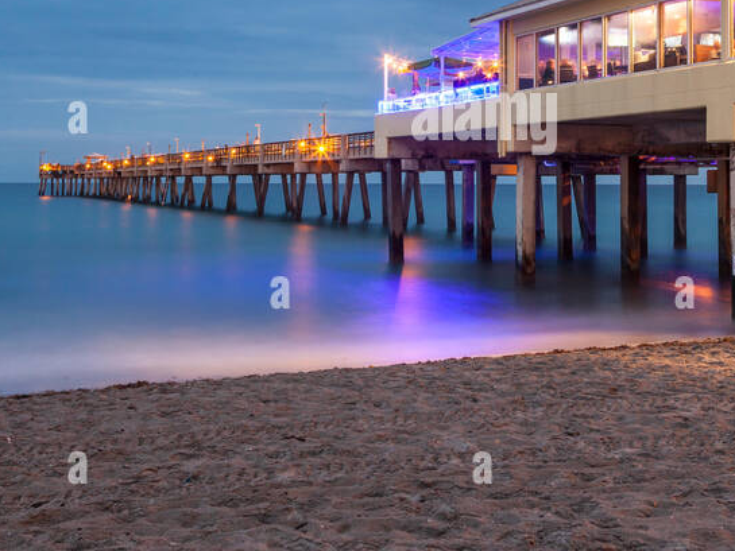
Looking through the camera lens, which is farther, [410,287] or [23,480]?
[410,287]

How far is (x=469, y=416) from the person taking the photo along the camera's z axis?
1028cm

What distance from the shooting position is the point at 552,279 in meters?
34.9

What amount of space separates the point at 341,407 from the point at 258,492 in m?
3.10

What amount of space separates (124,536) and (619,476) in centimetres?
367

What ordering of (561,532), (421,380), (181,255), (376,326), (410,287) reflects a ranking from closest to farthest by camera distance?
(561,532), (421,380), (376,326), (410,287), (181,255)

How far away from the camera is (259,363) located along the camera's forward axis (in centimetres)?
2130

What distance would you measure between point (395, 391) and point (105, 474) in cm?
397

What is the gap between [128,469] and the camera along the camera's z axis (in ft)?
29.1

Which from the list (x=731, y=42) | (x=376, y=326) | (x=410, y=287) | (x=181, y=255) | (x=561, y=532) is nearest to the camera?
(x=561, y=532)

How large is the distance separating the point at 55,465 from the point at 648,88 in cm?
1757

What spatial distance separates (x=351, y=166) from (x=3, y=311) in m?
25.8

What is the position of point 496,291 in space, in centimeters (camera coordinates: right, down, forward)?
(421, 50, 3195)

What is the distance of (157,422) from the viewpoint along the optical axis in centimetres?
1073

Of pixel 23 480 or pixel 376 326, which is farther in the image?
pixel 376 326

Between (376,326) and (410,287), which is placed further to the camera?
(410,287)

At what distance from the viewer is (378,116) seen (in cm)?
3749

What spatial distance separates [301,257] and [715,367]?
117ft

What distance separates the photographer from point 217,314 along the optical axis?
1143 inches

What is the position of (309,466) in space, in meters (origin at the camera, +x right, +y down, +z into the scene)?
(-0.46, 1.58, 8.61)

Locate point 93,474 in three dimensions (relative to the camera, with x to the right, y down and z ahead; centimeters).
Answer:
(-223, 163, 876)

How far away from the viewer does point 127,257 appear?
4909 cm

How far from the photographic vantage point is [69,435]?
1031cm
